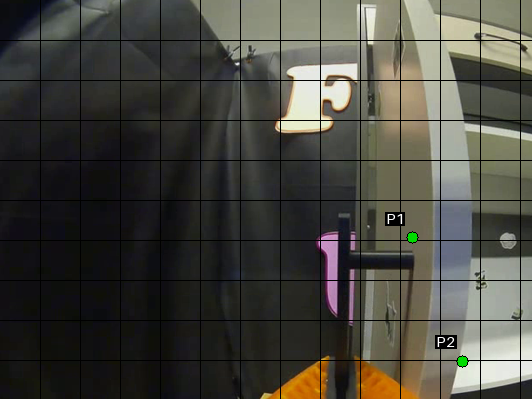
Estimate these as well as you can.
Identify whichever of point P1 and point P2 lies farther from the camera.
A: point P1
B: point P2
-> B
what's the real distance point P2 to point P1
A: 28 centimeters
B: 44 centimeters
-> B
